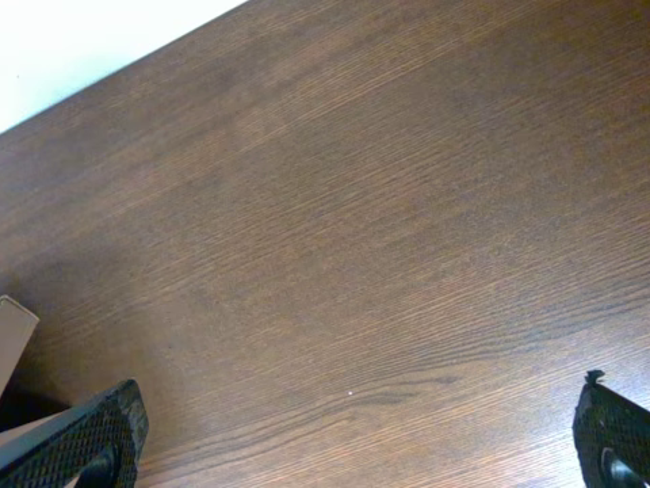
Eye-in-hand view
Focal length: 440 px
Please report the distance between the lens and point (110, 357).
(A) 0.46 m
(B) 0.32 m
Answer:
(A) 0.46 m
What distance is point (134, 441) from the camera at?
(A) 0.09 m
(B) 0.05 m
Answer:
(A) 0.09 m
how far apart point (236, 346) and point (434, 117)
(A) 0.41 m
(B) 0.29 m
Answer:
(B) 0.29 m
